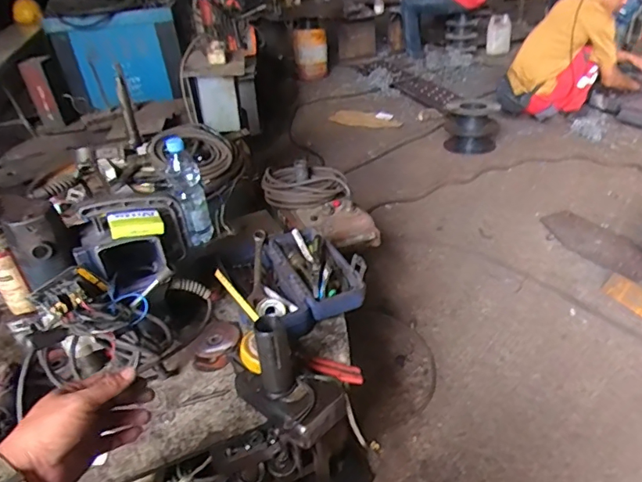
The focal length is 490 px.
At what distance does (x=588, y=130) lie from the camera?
88.10 inches

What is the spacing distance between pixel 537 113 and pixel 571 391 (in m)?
1.678

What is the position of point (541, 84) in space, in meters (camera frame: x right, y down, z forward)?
(1.079, -0.766, 2.327)

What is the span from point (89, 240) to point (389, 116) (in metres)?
2.148

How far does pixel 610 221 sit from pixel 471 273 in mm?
578

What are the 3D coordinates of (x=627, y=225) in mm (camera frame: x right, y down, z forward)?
(1043, -52, 1602)

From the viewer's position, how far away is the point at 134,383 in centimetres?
52.8

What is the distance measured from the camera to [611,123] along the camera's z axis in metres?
2.285

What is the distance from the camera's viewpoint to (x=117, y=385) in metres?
0.509

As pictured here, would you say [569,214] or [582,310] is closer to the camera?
[582,310]

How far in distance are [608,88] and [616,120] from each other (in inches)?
6.75

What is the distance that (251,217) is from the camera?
3.774 ft

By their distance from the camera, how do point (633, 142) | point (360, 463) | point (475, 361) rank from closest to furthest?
point (360, 463), point (475, 361), point (633, 142)

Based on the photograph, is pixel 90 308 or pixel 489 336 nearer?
pixel 90 308

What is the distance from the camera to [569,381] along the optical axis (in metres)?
1.127

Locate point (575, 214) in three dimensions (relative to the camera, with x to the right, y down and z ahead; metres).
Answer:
(0.925, -0.098, 1.724)

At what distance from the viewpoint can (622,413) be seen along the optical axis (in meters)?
1.039

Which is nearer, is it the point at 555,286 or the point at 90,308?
the point at 90,308

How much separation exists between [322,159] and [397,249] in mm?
820

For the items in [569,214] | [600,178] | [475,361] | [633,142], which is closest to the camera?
[475,361]

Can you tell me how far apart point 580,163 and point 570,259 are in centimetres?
74.0

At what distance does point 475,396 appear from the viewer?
1116 millimetres

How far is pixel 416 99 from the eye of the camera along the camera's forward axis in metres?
2.813
